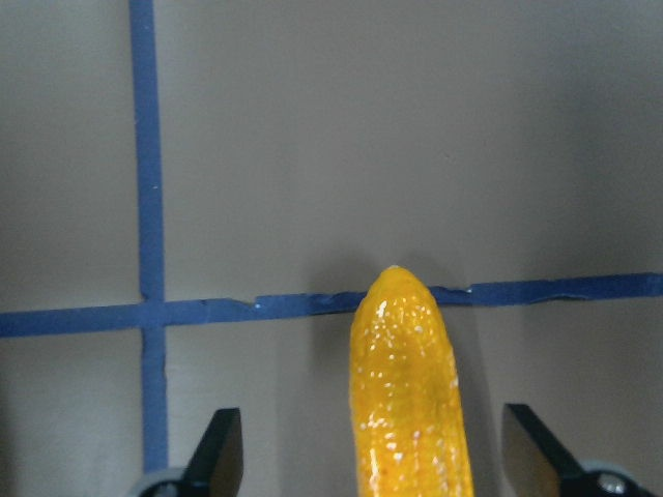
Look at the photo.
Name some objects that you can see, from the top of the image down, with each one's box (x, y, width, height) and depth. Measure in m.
blue tape: [129, 0, 39, 472]; 0.193 m
yellow corn cob: [350, 266, 123, 231]; 0.159 m
blue tape: [0, 273, 663, 65]; 0.191 m

